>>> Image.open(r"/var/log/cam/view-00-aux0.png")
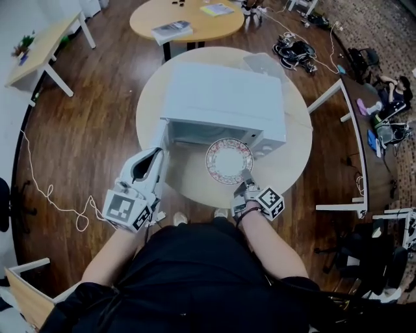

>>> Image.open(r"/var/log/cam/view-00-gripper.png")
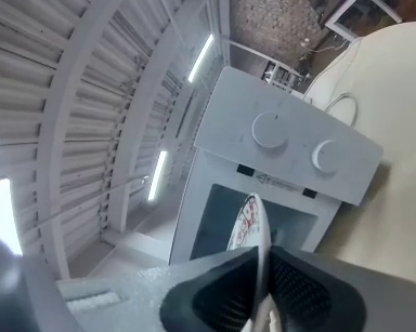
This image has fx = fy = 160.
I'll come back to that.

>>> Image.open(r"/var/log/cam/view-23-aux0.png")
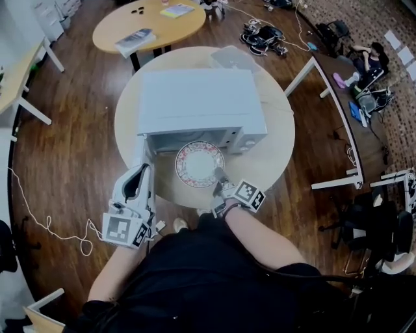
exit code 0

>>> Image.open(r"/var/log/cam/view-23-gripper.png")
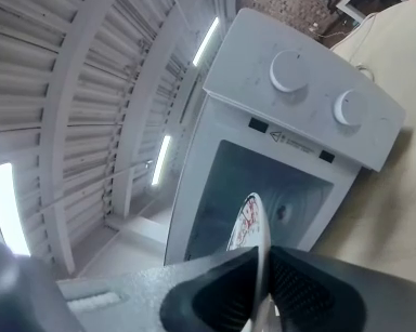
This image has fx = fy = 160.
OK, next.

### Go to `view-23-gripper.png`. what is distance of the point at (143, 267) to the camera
2.73 m.

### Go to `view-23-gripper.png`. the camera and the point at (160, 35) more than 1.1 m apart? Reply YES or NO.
YES.

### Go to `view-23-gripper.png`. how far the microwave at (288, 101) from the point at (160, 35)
3.37 m.

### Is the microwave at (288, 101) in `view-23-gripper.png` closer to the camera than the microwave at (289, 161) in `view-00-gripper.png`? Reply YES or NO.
YES.

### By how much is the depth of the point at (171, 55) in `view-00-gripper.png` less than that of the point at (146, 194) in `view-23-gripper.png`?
1.92 m.

